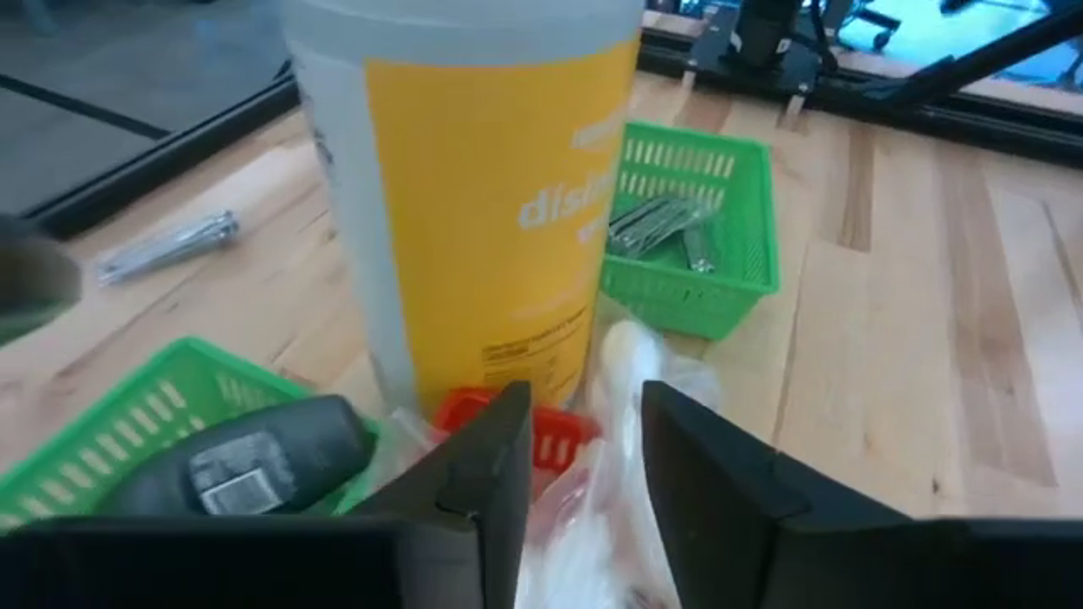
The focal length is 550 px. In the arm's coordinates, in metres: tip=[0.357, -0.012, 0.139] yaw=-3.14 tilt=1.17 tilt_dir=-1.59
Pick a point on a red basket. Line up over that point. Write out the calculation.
Red basket: at (566, 430)
Going straight down, the gripper lands: below the image
Error right in the image ≈ 0.002 m
Error up in the image ≈ 0.058 m
Image right, in the arm's axes = (cos(yaw), sin(yaw)) = (cos(-3.14), sin(-3.14)) = (-1.000, -0.002)
Image up, in the arm's axes = (-sin(yaw), cos(yaw)) = (0.002, -1.000)
Move = error right · image right + error up · image up = 0.002 · (-1.000, -0.002) + 0.058 · (0.002, -1.000) = (-0.002, -0.058) m
New position = tip + move = (0.357, -0.012) + (-0.002, -0.058) = (0.355, -0.070) m
Distance to move = √((-0.002)² + (-0.058)²) = 0.058 m
Lined up before moving (within 0.02 m)? 0.058 ≥ 0.02, so no
